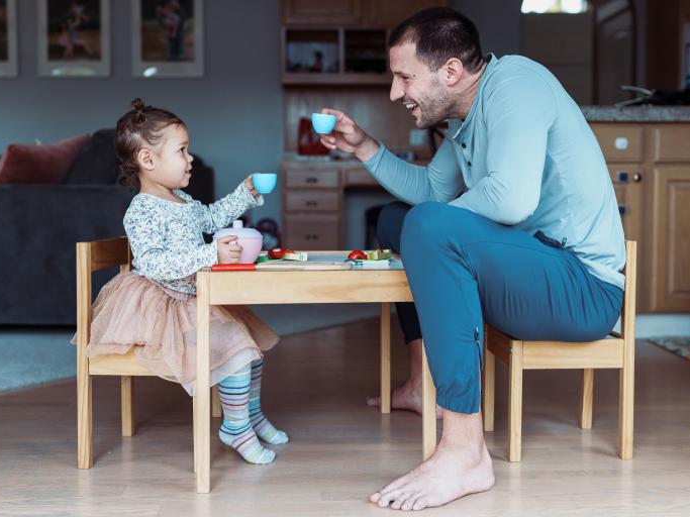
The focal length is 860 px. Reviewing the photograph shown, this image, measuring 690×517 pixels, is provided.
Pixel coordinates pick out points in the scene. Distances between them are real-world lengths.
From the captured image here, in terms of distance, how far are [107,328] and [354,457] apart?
618 millimetres

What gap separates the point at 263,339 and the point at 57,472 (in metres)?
0.55

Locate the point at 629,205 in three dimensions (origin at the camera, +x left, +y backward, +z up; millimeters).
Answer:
(-1169, -3532, 218)

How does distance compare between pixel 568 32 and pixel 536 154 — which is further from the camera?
pixel 568 32

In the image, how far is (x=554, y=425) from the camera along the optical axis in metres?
2.24

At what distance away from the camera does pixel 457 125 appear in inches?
80.6

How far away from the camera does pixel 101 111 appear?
20.4 ft

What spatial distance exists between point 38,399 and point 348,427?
0.96 m

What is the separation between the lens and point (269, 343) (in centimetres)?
209

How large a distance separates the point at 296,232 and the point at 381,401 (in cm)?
348

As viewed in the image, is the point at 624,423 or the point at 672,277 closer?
the point at 624,423

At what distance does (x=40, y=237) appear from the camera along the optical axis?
3.58 meters

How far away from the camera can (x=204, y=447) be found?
1711 mm

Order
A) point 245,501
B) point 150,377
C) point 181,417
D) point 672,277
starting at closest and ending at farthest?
point 245,501 → point 181,417 → point 150,377 → point 672,277

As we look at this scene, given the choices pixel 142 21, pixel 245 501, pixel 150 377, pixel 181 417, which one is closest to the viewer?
pixel 245 501

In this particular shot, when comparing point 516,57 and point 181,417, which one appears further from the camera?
point 181,417

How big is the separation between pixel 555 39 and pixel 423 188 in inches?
259

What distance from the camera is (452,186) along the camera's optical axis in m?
2.23

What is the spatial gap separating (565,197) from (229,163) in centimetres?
473

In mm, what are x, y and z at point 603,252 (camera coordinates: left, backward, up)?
(-554, -1843, 12)

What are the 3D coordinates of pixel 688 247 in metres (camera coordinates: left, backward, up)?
(-1.42, -3.56, 0.04)

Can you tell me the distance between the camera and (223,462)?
6.30ft

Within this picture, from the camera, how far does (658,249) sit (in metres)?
3.56
